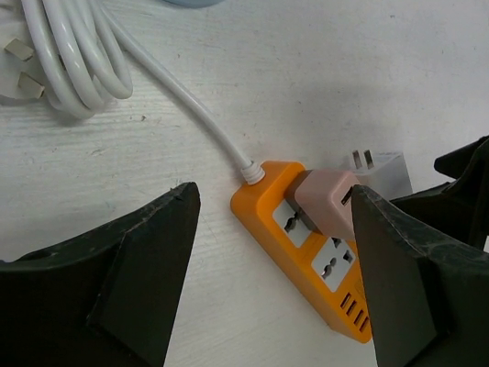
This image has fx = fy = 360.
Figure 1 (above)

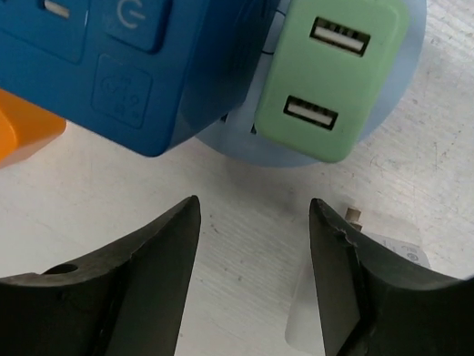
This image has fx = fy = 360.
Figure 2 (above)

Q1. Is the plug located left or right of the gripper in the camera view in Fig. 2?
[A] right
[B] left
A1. A

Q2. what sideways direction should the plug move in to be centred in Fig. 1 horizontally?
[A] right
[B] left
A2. B

